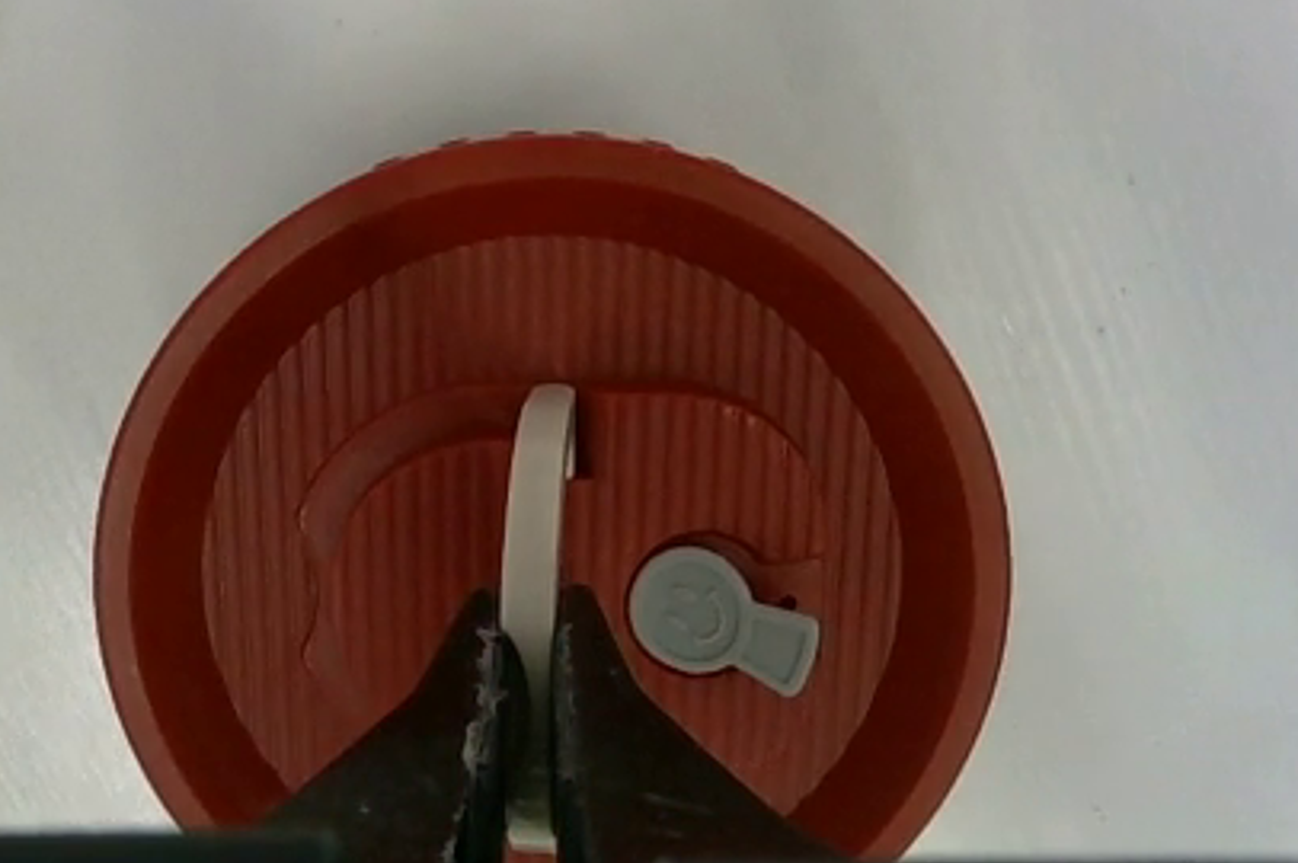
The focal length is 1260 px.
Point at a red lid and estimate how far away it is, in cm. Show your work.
Position in the image: (305, 493)
Endpoints: (113, 466), (1001, 508)
Size in pixels = sqrt((1001 - 113)^2 + (508 - 466)^2) = 889 px
True size: about 11.0 cm
Depth = focal length * true size / size in pixels = 1260 * 11.0 / 889 = 15.6 cm
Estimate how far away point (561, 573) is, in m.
0.14
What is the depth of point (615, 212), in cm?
14.9
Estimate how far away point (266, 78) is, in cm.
20.8
